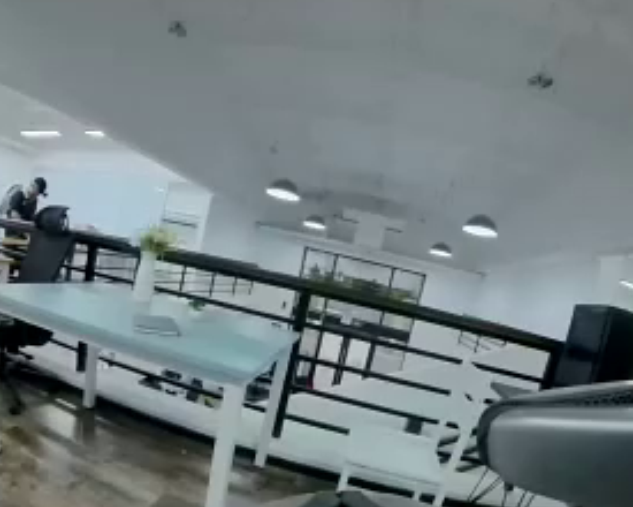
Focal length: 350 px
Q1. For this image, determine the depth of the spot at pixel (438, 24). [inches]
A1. 95 inches

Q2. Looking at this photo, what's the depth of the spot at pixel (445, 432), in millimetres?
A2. 1366 millimetres

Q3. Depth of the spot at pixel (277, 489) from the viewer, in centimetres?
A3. 141 centimetres

